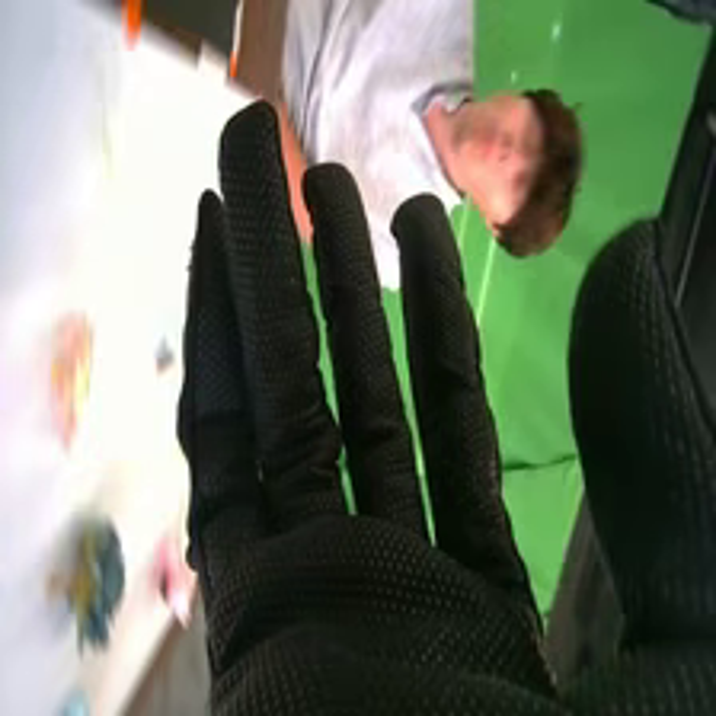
What's the range from the camera to the orange bloom? Measure in cm. No need to be exact. Digits only. Not visible? Then just say "NOT_FOUND". -> 20
What's the z-distance of the pink bloom near (174, 576) from the camera? Measure in cm. No need to be exact. Digits only. Not visible? Then just say "NOT_FOUND". -> 33
Tell me how far into the scene the point at (573, 218) sits, measured from the camera. Measure in cm. No need to be exact. Digits only. -> 145
